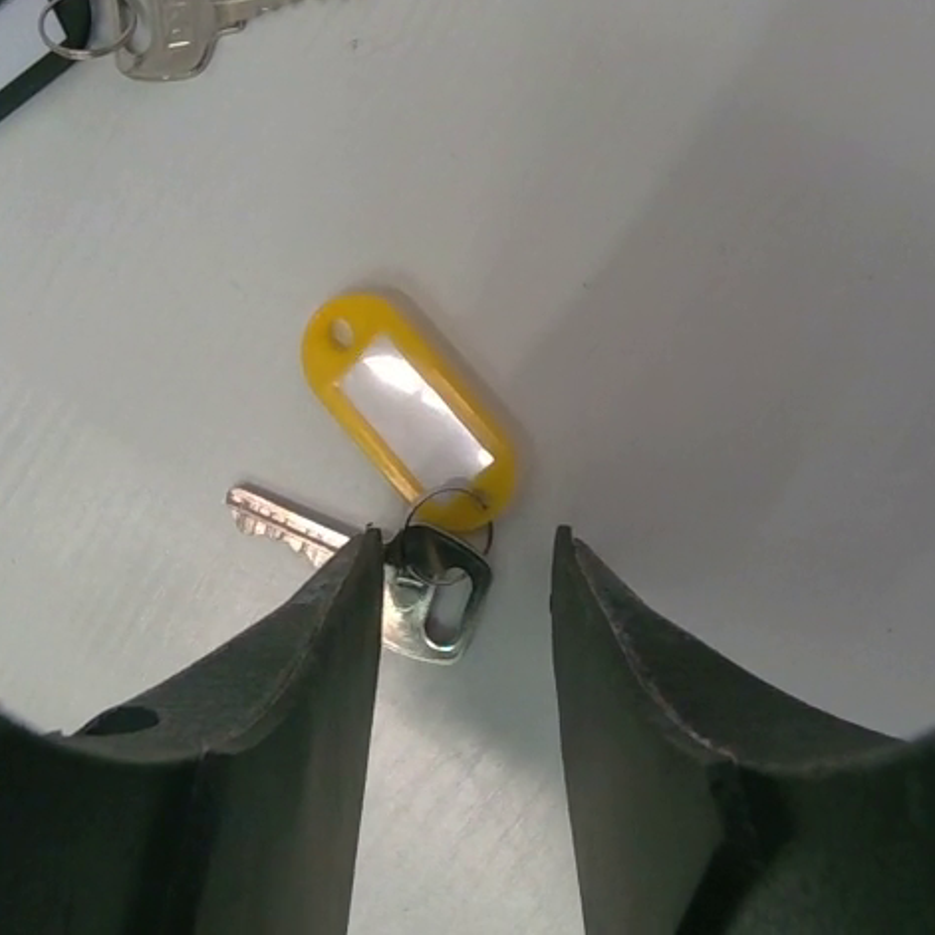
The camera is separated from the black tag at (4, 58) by 17 centimetres.
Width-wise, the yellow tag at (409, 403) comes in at 2 centimetres.
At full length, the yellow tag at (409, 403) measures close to 5 centimetres.
